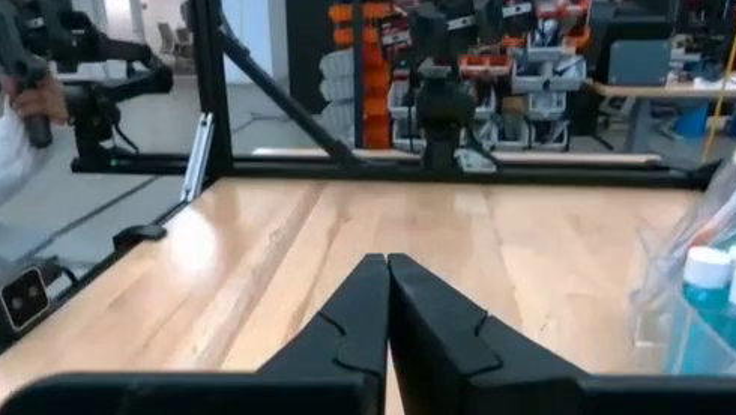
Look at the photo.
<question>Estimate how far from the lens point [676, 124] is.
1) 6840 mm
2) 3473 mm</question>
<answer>2</answer>
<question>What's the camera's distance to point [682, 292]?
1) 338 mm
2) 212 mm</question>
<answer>1</answer>
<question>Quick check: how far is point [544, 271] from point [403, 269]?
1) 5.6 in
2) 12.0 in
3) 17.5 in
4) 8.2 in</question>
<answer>3</answer>
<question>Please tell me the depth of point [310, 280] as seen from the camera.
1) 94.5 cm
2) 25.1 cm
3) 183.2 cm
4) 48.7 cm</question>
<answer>4</answer>
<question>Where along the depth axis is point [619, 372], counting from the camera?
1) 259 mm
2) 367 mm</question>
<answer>2</answer>
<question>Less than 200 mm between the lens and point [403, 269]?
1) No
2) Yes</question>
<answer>2</answer>
